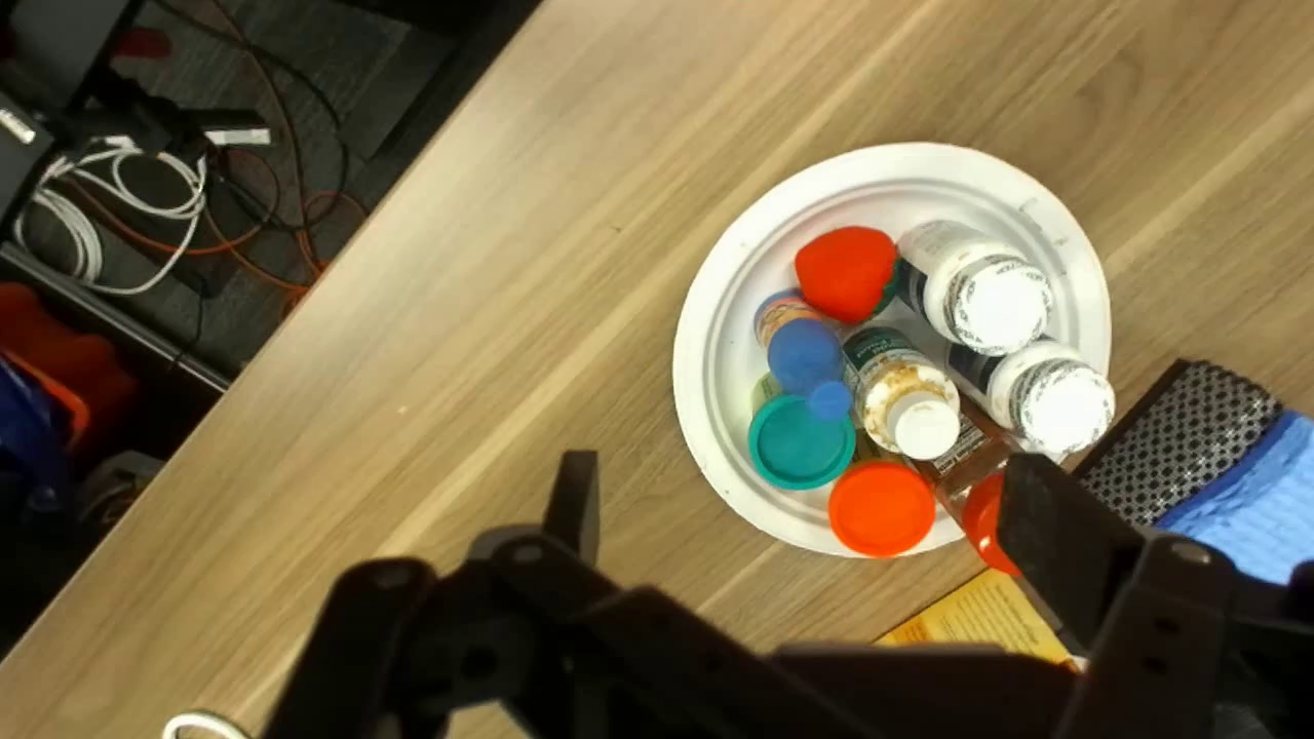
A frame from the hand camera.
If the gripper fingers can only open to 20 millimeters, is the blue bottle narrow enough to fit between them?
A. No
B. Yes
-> A. No
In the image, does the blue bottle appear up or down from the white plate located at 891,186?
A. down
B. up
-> A. down
